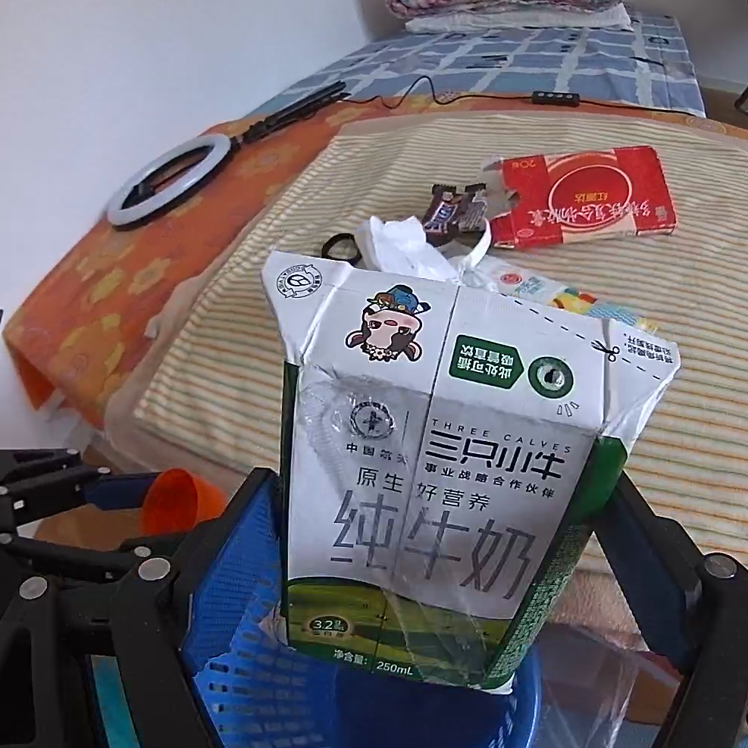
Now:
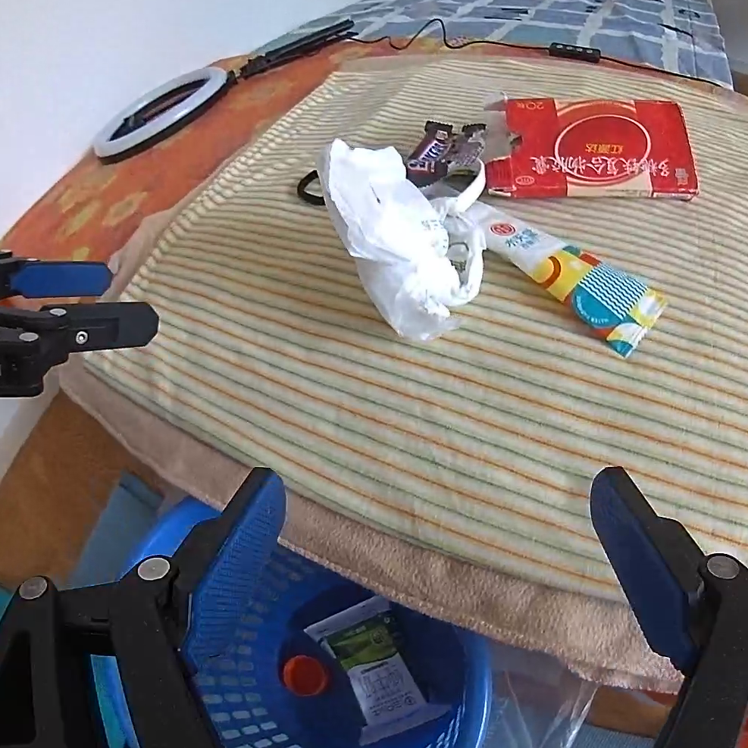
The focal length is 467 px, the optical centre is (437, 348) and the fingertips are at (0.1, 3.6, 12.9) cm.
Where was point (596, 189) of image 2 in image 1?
[587, 235]
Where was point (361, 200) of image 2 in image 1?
[399, 267]
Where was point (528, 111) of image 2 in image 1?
[522, 170]
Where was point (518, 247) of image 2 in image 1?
[526, 293]
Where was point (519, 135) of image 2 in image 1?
[516, 192]
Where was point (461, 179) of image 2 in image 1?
[471, 236]
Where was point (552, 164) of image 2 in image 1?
[547, 216]
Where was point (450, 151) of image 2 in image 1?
[458, 212]
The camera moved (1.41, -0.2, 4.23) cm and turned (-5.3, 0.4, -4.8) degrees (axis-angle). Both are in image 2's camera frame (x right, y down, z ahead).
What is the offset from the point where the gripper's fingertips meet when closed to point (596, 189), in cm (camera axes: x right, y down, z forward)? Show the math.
Match in image 1: (587, 235)
Lens distortion: too large to triangulate
Depth ≈ 28.2 cm
Right of the camera ≈ 10.4 cm
Down from the camera ≈ -10.4 cm
From the fingertips = (right, down, depth) - fingertips = (10.4, -10.4, 28.2) - (0.1, 3.6, 12.9) = (10.3, -14.0, 15.3) cm
Between the fingers? no
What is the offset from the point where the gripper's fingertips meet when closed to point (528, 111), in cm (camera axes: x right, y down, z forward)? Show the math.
Match in image 1: (522, 170)
Lens distortion: too large to triangulate
Depth ≈ 29.2 cm
Right of the camera ≈ 6.4 cm
Down from the camera ≈ -16.5 cm
From the fingertips = (right, down, depth) - fingertips = (6.4, -16.5, 29.2) - (0.1, 3.6, 12.9) = (6.3, -20.1, 16.3) cm
Between the fingers? no
